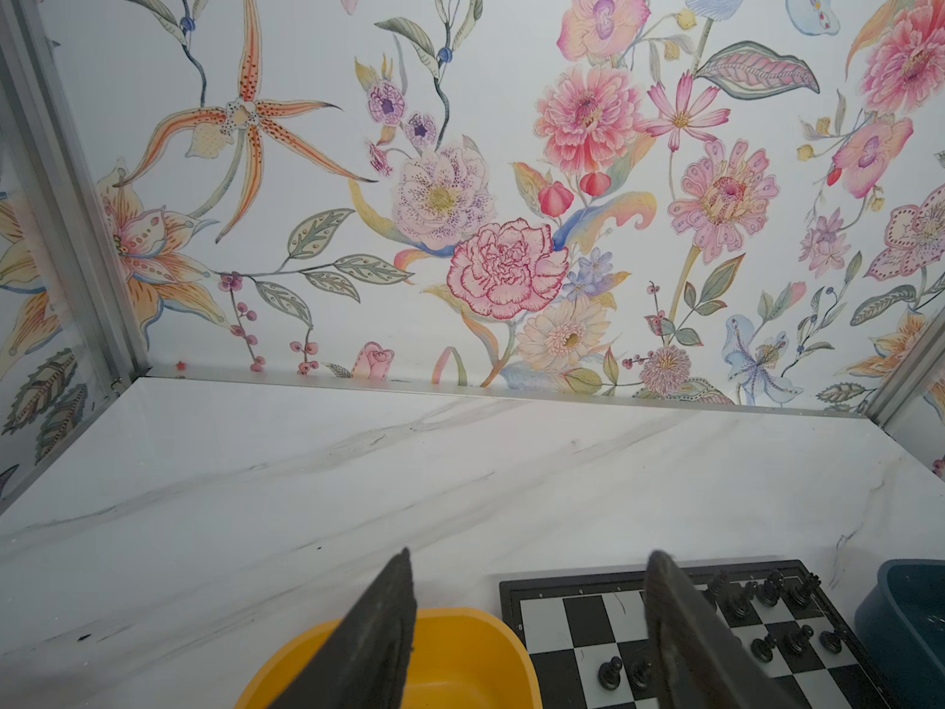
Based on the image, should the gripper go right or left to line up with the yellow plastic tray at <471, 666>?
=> left
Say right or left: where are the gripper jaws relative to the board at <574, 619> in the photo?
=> left
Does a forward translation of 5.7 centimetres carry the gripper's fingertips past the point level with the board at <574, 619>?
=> no
